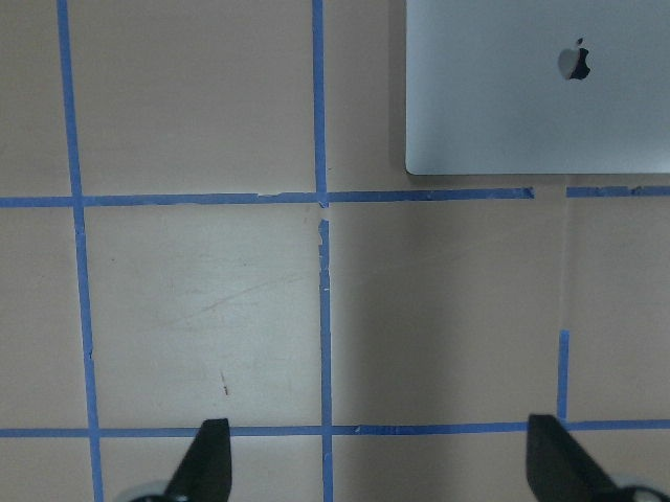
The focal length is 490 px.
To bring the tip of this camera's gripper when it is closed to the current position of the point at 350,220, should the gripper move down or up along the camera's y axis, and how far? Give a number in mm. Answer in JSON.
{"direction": "up", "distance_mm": 90}

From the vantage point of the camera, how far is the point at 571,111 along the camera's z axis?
1.512ft

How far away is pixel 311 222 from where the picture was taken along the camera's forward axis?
48.2 cm

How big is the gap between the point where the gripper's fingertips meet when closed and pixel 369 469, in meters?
0.389

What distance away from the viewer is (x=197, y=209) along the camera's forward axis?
1.578 feet

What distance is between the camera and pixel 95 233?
0.485 metres

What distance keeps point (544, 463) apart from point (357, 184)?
36.8 cm

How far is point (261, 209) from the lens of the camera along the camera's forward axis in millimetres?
481

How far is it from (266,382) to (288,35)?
1.129 ft

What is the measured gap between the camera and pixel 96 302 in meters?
0.493

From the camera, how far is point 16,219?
1.584 feet

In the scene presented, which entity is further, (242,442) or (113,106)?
(242,442)

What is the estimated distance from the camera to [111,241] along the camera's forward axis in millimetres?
485

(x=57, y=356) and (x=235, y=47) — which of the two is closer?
(x=235, y=47)

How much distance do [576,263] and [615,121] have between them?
14.0 cm

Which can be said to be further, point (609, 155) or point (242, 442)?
point (242, 442)

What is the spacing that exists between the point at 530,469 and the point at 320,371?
36.8 centimetres

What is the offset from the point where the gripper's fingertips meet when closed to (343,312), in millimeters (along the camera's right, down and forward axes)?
(-6, 3, 331)

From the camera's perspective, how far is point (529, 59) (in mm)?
455

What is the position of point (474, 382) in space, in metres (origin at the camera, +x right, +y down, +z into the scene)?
(0.141, 0.133, 0.498)

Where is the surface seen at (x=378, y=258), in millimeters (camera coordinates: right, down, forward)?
(41, 6, 485)

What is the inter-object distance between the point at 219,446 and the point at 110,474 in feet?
1.545

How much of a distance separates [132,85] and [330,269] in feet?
0.858

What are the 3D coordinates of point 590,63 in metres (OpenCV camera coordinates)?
(0.238, -0.179, 0.456)

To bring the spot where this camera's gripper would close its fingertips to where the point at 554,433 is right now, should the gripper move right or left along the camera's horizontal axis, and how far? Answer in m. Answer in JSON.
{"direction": "right", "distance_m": 0.046}
